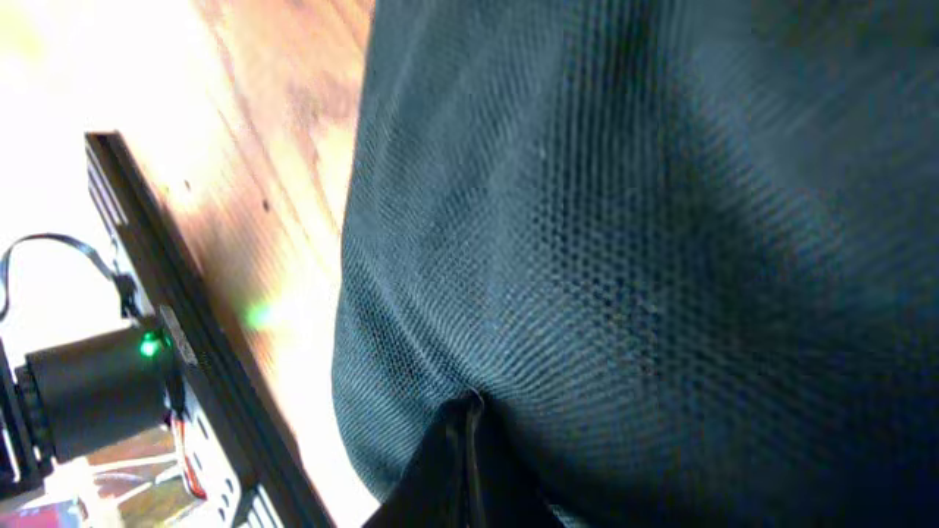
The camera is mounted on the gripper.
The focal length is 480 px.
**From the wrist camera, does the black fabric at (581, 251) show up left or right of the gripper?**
Right for the black fabric at (581, 251).

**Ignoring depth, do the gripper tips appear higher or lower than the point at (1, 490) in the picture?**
The gripper tips are higher in the picture.

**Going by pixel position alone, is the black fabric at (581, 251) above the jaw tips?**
Yes.

